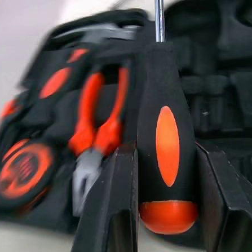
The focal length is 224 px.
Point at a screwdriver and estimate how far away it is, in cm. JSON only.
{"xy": [165, 144], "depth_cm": 7.9}
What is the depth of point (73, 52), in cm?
24.7
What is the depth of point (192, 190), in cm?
7.7
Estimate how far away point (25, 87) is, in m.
0.235
